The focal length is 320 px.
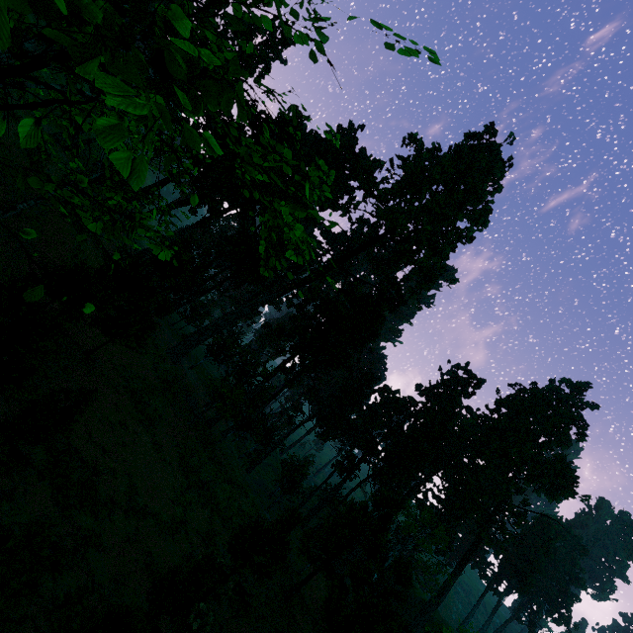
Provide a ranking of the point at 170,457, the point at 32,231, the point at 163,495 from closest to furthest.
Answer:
the point at 32,231 < the point at 163,495 < the point at 170,457

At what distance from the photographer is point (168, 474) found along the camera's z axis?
20641mm

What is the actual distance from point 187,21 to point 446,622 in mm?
85083

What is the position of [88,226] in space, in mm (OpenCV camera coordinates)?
(-4997, -1962, 6938)

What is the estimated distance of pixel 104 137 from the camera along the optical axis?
1816 millimetres

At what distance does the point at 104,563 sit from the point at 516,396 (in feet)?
189

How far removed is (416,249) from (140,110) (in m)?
37.1

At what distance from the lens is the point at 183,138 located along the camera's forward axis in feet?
13.3

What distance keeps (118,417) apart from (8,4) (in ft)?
68.0

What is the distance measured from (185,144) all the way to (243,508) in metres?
30.3

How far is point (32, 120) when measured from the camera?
1.83 meters

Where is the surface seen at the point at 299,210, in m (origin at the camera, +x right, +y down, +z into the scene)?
(-0.47, -2.86, 8.52)

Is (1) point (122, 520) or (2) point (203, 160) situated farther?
(2) point (203, 160)

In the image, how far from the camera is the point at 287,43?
38188 mm

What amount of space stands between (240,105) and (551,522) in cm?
9536

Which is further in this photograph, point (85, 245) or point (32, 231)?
point (85, 245)

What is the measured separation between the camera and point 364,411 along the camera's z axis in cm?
5028

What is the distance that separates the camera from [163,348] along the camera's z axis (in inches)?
1363

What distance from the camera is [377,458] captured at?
45875 millimetres

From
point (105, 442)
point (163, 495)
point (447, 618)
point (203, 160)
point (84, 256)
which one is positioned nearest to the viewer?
point (105, 442)

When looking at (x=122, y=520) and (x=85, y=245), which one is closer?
(x=122, y=520)

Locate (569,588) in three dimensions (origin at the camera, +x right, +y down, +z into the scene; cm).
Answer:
(5564, 6000, 6969)

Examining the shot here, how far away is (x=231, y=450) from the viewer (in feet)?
137
